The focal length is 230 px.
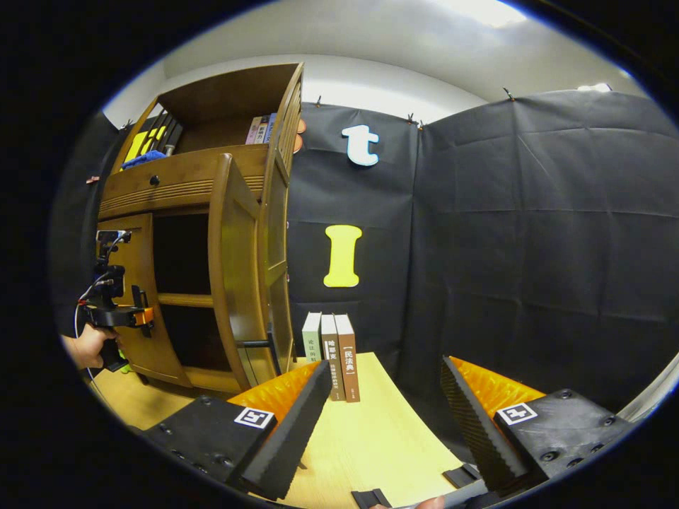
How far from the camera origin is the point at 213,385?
0.480 m

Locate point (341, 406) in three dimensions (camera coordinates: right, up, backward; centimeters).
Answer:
(-1.9, -52.7, -55.6)

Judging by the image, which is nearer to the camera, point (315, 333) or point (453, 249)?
point (315, 333)

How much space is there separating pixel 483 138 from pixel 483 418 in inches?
44.10

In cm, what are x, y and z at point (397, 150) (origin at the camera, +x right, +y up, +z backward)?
(30.0, 67.1, -113.3)

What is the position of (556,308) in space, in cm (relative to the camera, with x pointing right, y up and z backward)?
(69.9, -20.4, -46.5)

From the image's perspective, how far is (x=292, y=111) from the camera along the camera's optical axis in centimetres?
57.1

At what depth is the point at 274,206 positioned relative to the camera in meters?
0.576

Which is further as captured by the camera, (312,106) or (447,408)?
(312,106)

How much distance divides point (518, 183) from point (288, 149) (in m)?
0.850

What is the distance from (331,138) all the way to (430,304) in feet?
3.570

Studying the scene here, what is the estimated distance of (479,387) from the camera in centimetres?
8.1

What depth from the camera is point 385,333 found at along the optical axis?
118.4cm

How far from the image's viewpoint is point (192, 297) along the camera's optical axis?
47.4cm

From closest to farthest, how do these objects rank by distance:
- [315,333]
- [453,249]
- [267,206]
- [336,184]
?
[267,206], [315,333], [453,249], [336,184]

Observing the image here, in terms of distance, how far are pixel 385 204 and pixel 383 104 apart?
779 millimetres

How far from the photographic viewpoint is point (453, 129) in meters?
0.909

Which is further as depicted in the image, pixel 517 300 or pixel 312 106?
pixel 312 106

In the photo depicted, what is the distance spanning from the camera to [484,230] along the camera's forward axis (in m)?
0.769

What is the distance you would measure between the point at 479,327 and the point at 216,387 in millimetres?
992

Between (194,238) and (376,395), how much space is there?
893 millimetres

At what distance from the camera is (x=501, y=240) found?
2.286 ft

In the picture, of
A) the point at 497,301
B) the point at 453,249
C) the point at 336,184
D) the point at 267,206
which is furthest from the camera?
the point at 336,184
